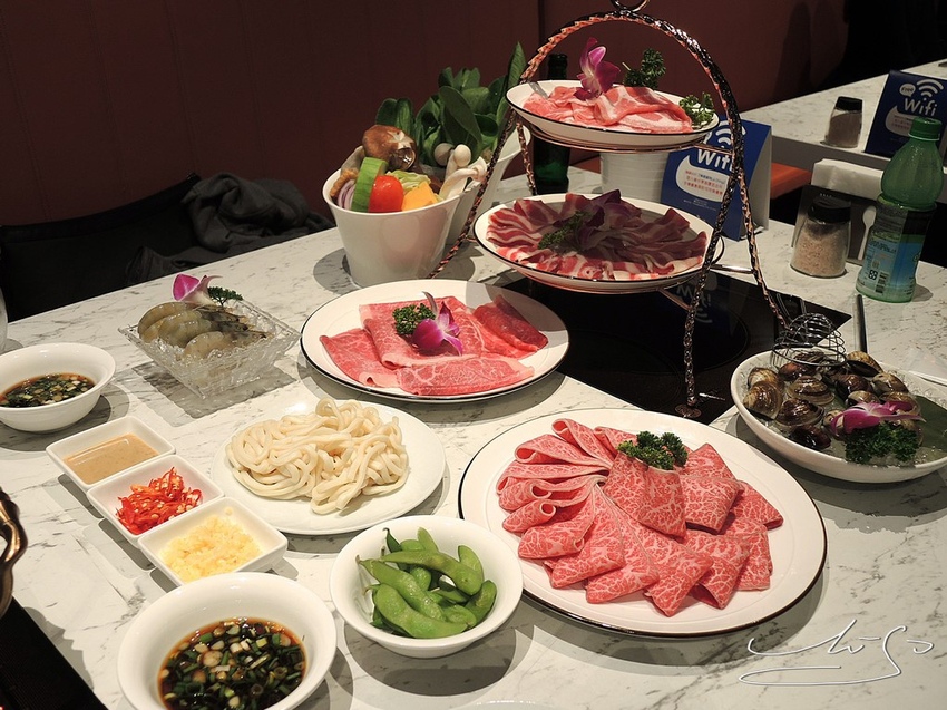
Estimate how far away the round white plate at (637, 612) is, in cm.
60.1
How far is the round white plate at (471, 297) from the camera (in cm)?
84.9
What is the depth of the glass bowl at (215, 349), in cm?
79.2
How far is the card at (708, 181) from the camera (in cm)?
124.8
